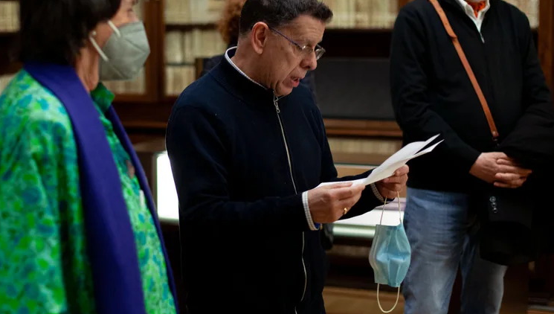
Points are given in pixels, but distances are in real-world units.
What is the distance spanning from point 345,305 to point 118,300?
3486mm

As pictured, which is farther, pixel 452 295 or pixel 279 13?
pixel 452 295

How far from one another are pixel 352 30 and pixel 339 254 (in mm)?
1389

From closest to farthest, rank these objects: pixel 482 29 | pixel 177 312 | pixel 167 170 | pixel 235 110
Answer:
pixel 177 312
pixel 235 110
pixel 482 29
pixel 167 170

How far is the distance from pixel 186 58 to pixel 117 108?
0.60 meters

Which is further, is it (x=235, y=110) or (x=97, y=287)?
(x=235, y=110)

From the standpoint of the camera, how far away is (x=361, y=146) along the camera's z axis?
528 centimetres

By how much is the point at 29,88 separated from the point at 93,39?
5.8 inches

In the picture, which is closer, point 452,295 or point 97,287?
point 97,287

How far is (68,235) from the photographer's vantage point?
133 cm

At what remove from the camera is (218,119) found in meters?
1.92

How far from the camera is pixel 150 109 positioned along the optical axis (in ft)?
18.5

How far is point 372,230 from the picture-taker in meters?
4.21

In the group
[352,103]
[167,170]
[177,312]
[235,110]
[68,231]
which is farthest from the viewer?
[352,103]

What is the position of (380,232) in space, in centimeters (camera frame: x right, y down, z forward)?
(28, 20, 233)

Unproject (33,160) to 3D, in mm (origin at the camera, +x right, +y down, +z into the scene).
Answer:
(-364, 5, 1274)

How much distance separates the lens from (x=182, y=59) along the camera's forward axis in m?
5.53

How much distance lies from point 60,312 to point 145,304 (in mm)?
166

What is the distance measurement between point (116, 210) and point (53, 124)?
167 millimetres

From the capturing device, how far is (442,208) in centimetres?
292

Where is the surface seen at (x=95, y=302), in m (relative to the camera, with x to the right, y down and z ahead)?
(-0.28, 0.23, 1.34)

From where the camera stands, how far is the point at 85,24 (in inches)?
54.1

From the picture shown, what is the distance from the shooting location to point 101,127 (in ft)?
4.50
